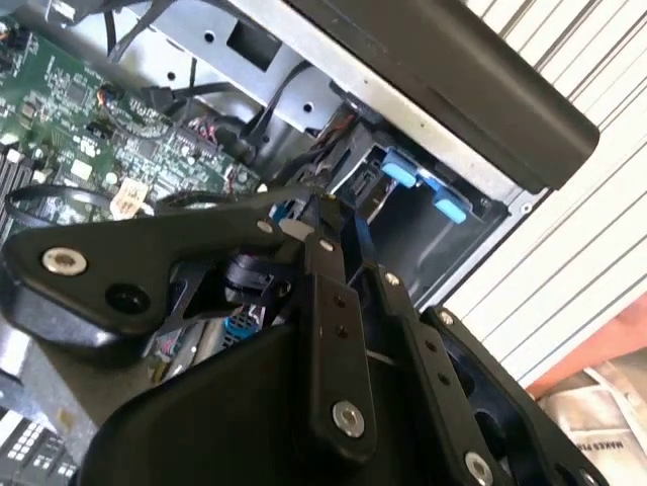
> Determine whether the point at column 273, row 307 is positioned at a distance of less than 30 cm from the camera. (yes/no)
yes
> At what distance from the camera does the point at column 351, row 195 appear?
about 19.1 cm
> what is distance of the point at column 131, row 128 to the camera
about 29.8 cm
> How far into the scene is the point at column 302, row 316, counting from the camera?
about 8.7 cm
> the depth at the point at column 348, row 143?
about 21.9 cm
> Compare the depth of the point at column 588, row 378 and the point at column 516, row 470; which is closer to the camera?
the point at column 516, row 470
